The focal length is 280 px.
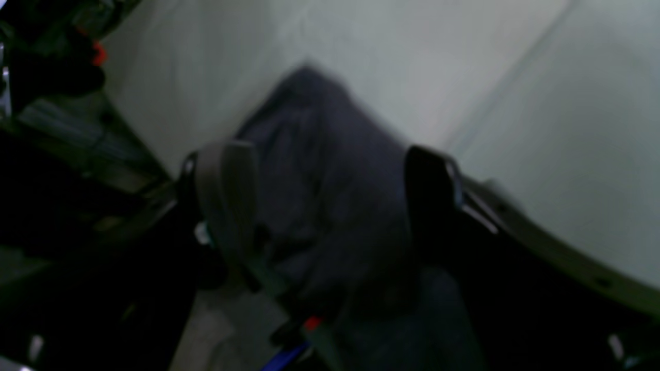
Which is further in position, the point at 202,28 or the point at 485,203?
the point at 202,28

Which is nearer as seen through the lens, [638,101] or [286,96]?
[638,101]

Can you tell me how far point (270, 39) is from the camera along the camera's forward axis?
34.4 centimetres

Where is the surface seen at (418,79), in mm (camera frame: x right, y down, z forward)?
(81, -97, 258)

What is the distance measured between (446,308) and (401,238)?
5.4cm

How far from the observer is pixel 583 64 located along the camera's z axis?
0.707ft

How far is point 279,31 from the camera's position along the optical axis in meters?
0.34

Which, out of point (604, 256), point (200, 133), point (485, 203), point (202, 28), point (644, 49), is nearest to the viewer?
point (485, 203)

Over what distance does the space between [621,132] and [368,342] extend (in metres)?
0.22

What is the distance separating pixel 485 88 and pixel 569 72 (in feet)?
0.20

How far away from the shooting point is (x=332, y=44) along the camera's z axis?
0.31 metres

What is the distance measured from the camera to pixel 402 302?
0.19 meters

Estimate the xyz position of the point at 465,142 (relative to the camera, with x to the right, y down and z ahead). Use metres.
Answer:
(0.107, -0.035, 0.224)

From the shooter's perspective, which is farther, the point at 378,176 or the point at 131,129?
the point at 131,129

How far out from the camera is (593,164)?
7.46 inches

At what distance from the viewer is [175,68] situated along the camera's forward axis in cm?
39.1

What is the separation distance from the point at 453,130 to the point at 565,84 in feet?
0.29

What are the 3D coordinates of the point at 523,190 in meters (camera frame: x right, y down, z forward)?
(0.136, 0.003, 0.198)

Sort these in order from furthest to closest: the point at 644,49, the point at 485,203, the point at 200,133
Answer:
the point at 200,133 > the point at 644,49 > the point at 485,203

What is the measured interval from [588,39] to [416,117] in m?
0.14

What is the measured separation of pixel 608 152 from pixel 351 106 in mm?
195

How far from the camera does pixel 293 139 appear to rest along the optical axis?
28.2cm

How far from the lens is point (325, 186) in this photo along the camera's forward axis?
0.23m
